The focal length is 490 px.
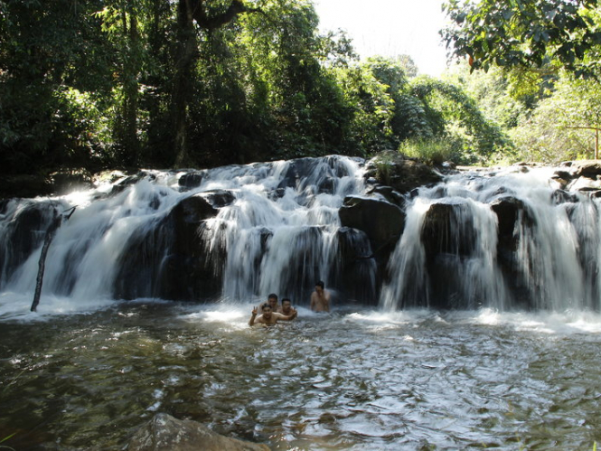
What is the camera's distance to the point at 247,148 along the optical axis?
18.1m

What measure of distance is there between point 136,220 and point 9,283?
2892 mm

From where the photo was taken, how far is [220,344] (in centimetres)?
599

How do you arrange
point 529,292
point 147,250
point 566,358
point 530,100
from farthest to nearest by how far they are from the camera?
point 530,100 > point 147,250 > point 529,292 > point 566,358

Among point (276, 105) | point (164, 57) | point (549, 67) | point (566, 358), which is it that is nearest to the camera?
point (566, 358)

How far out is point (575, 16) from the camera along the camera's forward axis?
629cm

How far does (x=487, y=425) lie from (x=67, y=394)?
3543 millimetres

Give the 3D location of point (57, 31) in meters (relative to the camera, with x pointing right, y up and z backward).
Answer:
(-4.47, 3.58, -9.06)

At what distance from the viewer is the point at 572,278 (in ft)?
27.3

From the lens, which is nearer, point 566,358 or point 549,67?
point 566,358

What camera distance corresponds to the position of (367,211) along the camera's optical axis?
31.0 feet

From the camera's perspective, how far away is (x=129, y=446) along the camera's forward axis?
2.93 metres

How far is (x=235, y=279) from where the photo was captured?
9303mm

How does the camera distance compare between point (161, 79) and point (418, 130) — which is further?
point (418, 130)

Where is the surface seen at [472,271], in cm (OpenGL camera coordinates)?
(310, -83, -868)

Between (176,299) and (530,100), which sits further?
(530,100)

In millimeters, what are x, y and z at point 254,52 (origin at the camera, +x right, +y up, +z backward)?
(-1829, 6869, -19385)

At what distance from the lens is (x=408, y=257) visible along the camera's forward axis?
9.04 meters

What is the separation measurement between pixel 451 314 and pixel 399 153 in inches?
233

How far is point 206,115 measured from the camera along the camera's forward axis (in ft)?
58.8

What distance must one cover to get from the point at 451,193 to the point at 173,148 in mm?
10439

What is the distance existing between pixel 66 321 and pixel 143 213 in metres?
4.39

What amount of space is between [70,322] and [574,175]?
34.6 ft
